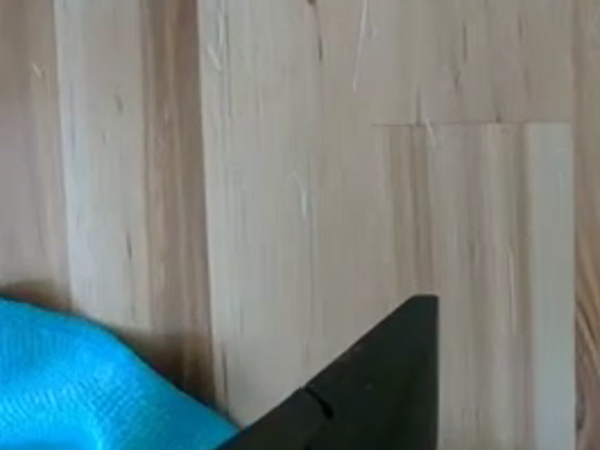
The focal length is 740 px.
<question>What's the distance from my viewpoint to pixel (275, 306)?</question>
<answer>Roughly 17.5 cm</answer>
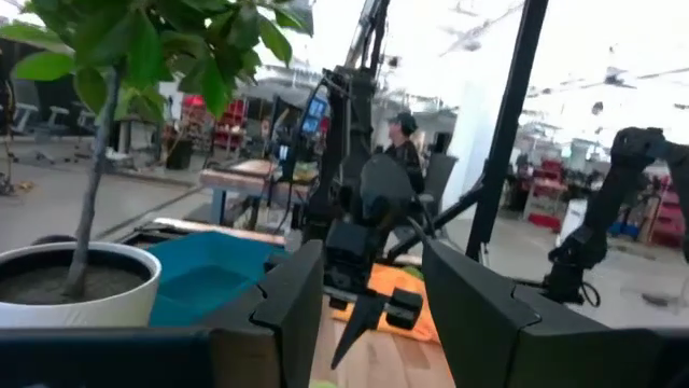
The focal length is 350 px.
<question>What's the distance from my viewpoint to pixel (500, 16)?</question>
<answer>Roughly 394.0 cm</answer>
